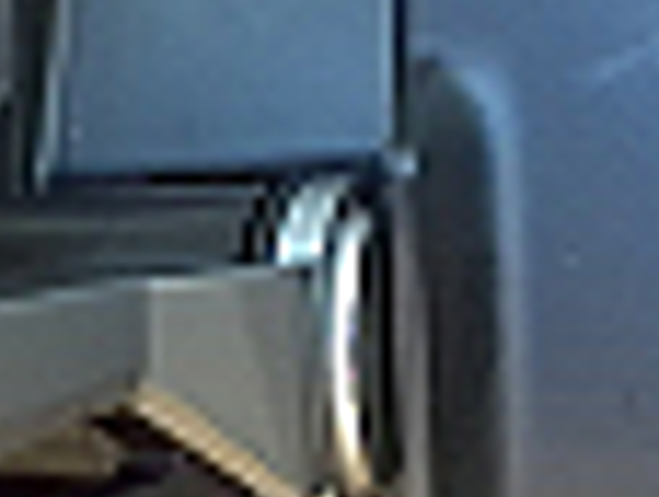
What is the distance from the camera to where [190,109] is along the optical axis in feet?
1.63

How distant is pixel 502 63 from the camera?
413 mm

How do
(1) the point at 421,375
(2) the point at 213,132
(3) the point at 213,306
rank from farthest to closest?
(2) the point at 213,132 → (1) the point at 421,375 → (3) the point at 213,306

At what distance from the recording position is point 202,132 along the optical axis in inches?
19.39

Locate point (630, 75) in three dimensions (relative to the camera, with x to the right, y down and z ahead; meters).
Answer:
(0.114, -0.067, 0.400)

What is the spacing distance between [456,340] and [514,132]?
8.4 cm

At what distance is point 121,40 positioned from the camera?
51.5 centimetres

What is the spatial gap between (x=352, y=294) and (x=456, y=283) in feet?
0.21

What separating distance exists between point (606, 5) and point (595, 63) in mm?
23

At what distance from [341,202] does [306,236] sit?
2.2cm

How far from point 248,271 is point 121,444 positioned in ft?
0.21

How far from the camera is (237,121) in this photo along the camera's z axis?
19.15 inches

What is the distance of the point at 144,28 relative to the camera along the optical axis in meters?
0.51

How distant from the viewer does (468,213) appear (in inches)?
16.01

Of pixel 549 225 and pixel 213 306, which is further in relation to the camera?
pixel 549 225

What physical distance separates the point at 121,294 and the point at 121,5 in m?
0.29

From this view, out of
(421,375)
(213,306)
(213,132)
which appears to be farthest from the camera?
(213,132)

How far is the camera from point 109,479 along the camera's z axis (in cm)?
29.0

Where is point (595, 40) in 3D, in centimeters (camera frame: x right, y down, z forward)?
(10.2, -8.1, 40.5)

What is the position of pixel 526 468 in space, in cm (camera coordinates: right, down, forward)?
(7.2, 8.1, 39.6)

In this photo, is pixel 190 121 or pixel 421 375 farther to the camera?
pixel 190 121

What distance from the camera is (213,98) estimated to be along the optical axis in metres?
0.49

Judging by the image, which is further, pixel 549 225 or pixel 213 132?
pixel 213 132
